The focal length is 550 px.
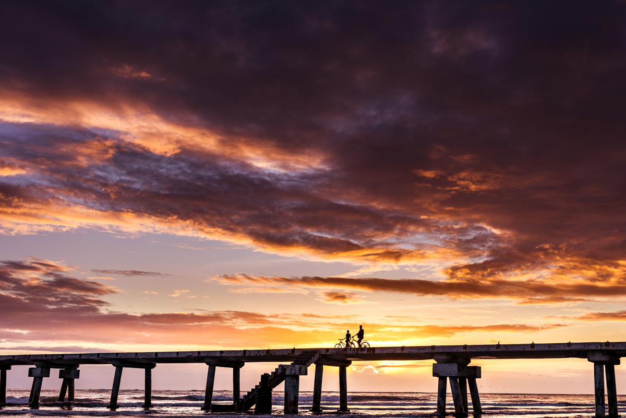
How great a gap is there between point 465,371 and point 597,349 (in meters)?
8.83

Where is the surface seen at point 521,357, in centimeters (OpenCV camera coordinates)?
(1484, 1050, 3888)

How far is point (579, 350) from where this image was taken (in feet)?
112

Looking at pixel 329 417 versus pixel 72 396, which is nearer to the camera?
pixel 329 417

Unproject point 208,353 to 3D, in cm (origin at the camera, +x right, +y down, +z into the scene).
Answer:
(-867, 1202, 4562)

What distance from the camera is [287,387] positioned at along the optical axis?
129ft

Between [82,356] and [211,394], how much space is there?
13212mm

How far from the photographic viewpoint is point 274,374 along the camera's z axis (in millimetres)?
41062

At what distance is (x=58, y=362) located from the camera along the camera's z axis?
55.0 meters

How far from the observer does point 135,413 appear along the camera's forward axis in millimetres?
46844

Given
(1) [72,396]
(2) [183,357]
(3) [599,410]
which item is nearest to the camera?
(3) [599,410]

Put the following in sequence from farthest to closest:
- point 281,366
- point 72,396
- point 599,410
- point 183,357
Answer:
point 72,396 → point 183,357 → point 281,366 → point 599,410

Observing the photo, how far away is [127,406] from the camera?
5888 cm

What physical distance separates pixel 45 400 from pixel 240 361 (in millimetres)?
40491

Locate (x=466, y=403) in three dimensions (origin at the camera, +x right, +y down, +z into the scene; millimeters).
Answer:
(12471, 15774, 44438)

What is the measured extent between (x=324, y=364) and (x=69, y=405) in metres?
34.0

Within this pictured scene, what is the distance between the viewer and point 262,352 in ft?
142

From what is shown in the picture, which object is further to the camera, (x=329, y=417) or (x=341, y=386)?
(x=341, y=386)

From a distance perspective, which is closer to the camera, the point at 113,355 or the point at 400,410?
the point at 113,355

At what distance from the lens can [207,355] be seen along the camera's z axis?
1793 inches

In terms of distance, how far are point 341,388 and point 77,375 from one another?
98.1 ft

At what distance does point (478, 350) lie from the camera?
118ft

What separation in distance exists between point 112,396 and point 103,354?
4952 mm
